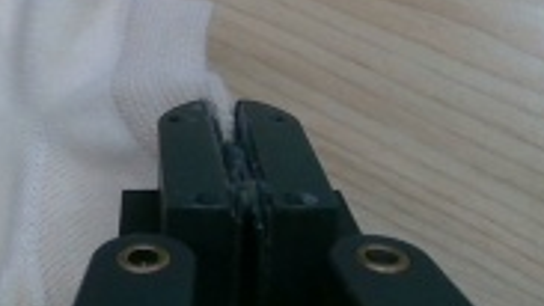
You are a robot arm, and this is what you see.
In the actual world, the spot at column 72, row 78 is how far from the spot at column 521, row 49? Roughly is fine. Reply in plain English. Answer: From the spot at column 72, row 78 to the spot at column 521, row 49 it is 12 centimeters.
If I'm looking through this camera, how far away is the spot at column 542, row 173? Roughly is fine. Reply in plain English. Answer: Looking through the camera, the spot at column 542, row 173 is about 17 centimeters away.
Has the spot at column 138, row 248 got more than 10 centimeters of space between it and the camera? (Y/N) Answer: N.
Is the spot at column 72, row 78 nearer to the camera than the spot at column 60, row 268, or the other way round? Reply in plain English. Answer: Between the spot at column 60, row 268 and the spot at column 72, row 78, the one more in the foreground is the spot at column 60, row 268.
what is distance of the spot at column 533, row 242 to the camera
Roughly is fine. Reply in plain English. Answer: Along the camera's viewing axis, the spot at column 533, row 242 is 16 centimeters out.
